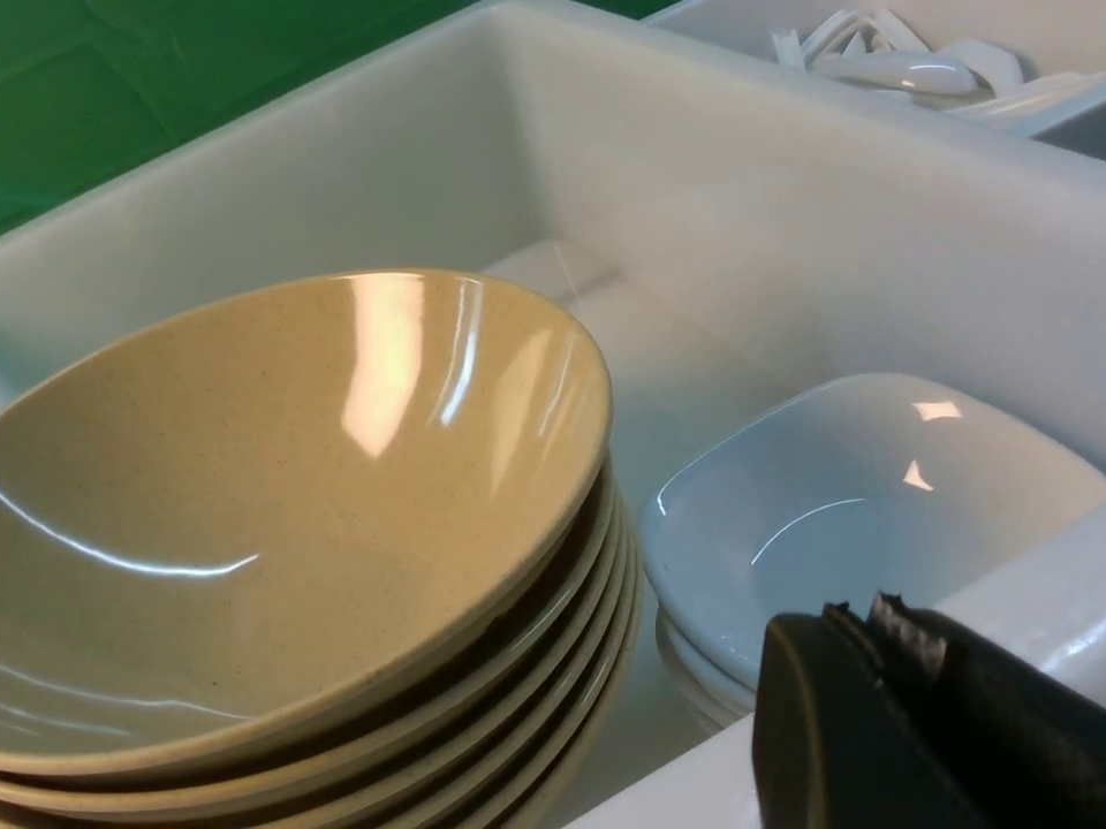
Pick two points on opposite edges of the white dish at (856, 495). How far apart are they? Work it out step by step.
Physical span ≈ 13.0 cm
Opposite edges: (668, 613), (1013, 415)
Span in the image = √((1013 − 668)² + (613 − 415)²) = 398 px
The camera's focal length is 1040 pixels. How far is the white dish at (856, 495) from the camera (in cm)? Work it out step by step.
Distance from the camera = focal length × physical span ÷ span in the image = 1040 × 13.0 ÷ 398 = 34.0 cm
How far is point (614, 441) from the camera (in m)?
0.505
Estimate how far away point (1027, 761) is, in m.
0.090
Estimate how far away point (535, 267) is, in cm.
65.1
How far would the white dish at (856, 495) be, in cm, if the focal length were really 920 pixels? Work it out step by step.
Distance from the camera = focal length × physical span ÷ span in the image = 920 × 13.0 ÷ 398 = 30.1 cm
